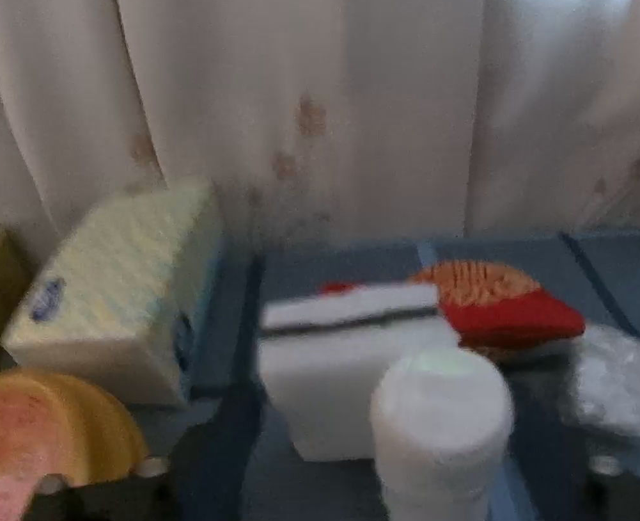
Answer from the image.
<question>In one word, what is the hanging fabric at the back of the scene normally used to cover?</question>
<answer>Window</answer>
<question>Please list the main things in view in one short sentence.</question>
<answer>A pale patterned box, a white block with a dark stripe, a white cylinder, a red and orange item, a round yellow object and a curtain are in view.</answer>
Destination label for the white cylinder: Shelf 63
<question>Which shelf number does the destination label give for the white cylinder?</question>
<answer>Shelf 63</answer>
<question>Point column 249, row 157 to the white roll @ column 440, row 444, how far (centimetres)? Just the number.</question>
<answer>19.6</answer>
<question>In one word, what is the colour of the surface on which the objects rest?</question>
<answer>Blue</answer>
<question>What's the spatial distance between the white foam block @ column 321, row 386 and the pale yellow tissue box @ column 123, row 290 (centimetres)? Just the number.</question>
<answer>11.2</answer>
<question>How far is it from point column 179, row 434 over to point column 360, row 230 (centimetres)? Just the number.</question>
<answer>16.2</answer>
